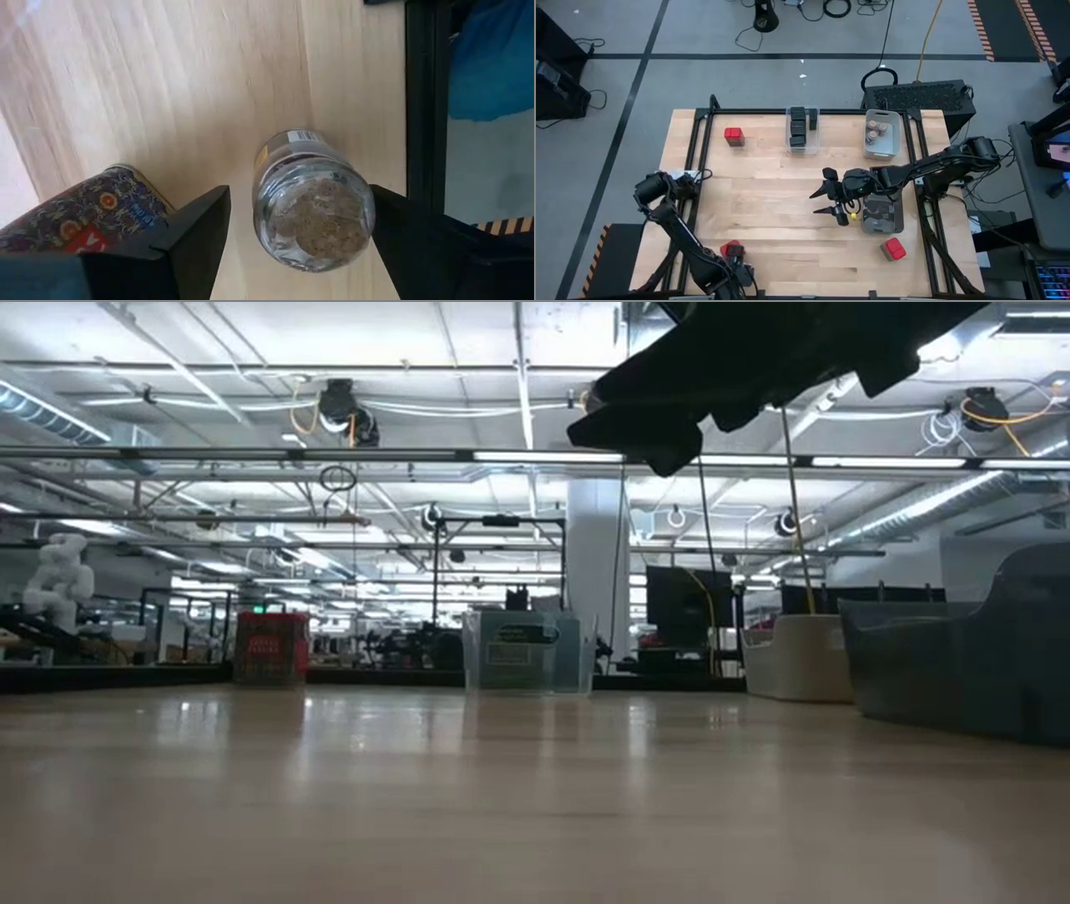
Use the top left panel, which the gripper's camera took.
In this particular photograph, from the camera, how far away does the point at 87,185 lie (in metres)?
0.108

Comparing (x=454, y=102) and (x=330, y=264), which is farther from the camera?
(x=454, y=102)

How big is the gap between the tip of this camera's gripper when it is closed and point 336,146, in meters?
0.039

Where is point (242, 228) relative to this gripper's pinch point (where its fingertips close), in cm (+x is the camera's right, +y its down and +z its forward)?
(-2.4, 2.1, 3.3)

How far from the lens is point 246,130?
0.421 ft

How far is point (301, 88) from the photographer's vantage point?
0.407 feet

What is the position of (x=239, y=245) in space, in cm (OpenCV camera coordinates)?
(-1.6, 5.0, 14.5)

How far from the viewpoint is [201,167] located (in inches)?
5.21

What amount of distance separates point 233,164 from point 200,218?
5.7 cm

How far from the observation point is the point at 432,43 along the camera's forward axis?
11.8 cm

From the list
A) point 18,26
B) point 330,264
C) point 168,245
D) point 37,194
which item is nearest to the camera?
point 168,245

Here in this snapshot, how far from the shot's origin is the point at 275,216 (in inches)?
3.27

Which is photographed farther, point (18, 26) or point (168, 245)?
point (18, 26)

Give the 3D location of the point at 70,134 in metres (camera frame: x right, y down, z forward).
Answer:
(-0.093, -0.009, 0.125)

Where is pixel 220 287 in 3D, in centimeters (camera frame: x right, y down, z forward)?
(-2.7, 7.6, 15.2)

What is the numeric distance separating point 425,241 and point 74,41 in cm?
15.0

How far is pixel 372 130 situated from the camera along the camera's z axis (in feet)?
0.429

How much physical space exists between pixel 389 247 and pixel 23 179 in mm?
165

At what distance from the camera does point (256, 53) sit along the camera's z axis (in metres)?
0.119

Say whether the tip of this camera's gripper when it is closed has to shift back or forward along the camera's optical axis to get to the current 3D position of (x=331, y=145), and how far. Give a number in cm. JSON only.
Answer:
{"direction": "forward", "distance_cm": 2.2}

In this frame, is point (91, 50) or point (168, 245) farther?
point (91, 50)

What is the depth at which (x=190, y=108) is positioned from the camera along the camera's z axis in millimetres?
125

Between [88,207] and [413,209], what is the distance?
112 mm

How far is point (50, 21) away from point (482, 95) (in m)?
0.198

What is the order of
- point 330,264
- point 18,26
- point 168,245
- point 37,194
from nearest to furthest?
point 168,245
point 330,264
point 18,26
point 37,194

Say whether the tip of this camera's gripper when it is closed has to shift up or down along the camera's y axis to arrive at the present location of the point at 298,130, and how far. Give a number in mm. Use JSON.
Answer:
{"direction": "up", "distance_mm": 30}

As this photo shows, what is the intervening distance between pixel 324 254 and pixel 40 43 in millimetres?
143
